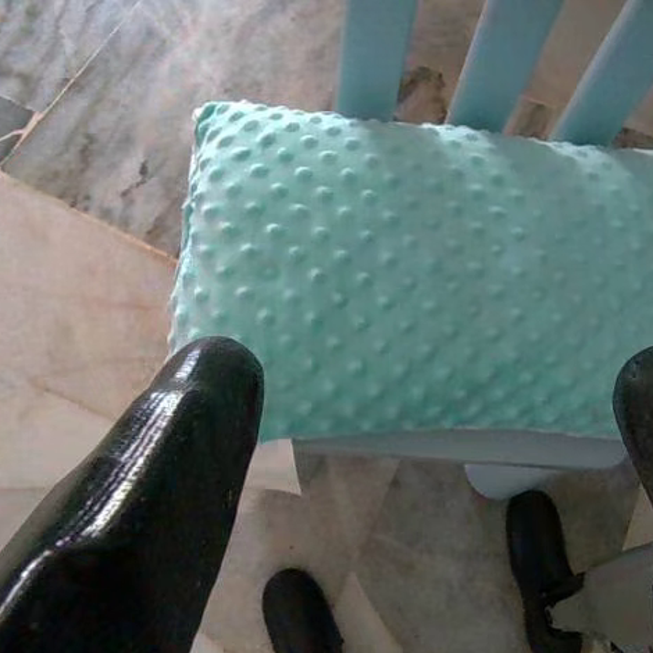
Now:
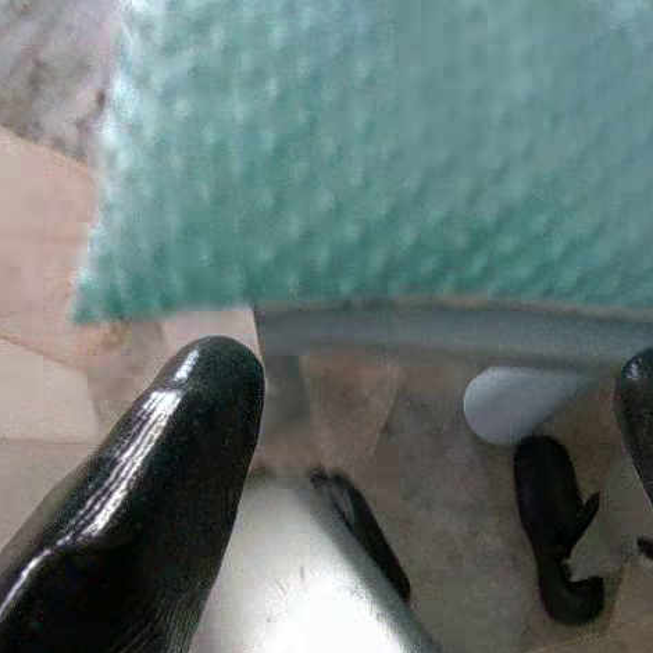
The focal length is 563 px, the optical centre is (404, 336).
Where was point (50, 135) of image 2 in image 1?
[98, 205]
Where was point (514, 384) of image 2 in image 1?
hidden
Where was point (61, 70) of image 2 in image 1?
[108, 142]
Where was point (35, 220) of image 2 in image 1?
[82, 282]
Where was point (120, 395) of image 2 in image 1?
hidden
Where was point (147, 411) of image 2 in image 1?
on the gripper
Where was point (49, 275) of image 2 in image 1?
[93, 334]
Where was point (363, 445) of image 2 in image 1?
[373, 496]
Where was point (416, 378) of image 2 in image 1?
hidden
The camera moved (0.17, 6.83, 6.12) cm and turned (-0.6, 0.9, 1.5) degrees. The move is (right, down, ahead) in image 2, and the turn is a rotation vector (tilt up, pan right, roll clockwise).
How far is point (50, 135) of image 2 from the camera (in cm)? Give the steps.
Same point in image 1: (98, 205)
Lens distortion: small
Without the rotation = (98, 205) rotated by (0.6, -0.9, -1.5) degrees = (82, 206)
Parallax in y = 206 - 135 = 71 px
Pixels from centre = 206 - 336 = -130 px
Depth = (focal length × move down - pixels from centre × move ahead) / parallax = (563 × 6.83 - (-130) × 6.12) / 71 = (3845.29 - (-795.6)) / 71 = 4640.89 / 71 = 65.4 cm
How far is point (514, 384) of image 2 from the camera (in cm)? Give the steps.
Same point in image 1: hidden, so can't triangulate
Estimated depth ≈ 54.1 cm
